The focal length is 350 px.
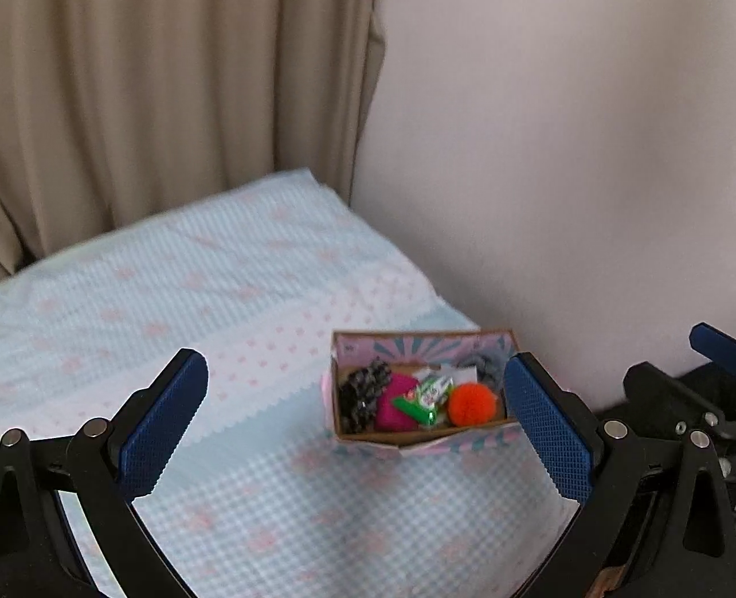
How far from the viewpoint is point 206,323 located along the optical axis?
650mm

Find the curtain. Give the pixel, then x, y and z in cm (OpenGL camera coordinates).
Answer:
(128, 74), at (-50.6, 45.4, -49.6)

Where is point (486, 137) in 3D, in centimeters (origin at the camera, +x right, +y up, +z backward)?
(23.9, 31.1, -61.4)

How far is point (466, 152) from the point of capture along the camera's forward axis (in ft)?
2.198

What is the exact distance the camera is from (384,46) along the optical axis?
70.4cm

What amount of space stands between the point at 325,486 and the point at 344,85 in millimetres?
892

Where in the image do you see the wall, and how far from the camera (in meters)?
[586,132], 0.449 meters

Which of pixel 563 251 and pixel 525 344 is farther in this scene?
pixel 525 344

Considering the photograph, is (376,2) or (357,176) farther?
(357,176)

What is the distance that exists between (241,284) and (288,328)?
149 mm

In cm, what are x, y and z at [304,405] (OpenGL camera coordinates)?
(-10.9, -18.8, -58.8)

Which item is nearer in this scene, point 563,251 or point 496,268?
point 563,251

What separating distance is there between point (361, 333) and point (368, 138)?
598 millimetres

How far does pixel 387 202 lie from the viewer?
94.3 centimetres

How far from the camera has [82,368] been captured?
20.84 inches

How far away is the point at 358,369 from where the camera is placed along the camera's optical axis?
0.625 meters

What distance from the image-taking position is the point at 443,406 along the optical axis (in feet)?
1.847

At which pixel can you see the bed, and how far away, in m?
[185, 304], 0.661 m

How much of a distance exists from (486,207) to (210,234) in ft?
2.034

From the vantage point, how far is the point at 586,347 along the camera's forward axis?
60.8 cm
